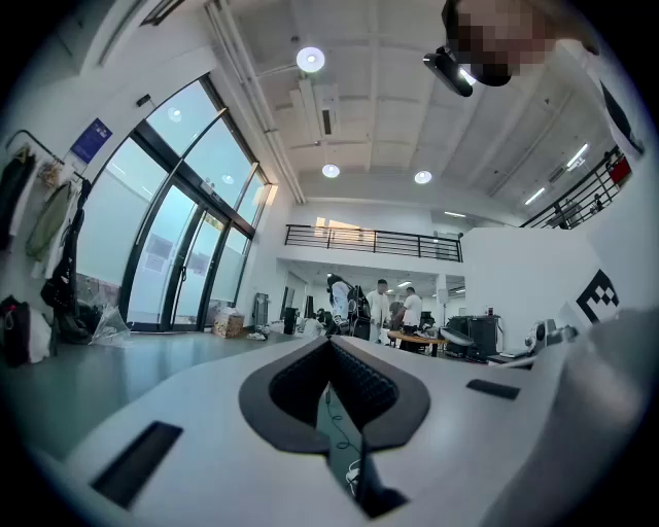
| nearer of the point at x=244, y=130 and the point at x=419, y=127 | The point at x=244, y=130. |
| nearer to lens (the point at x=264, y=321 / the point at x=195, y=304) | The point at x=195, y=304. |
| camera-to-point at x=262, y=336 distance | 3.38 m. |
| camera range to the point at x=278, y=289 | 5.50 m. |
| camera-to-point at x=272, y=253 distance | 4.82 m. |
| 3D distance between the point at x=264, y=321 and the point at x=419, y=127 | 7.32 m. |
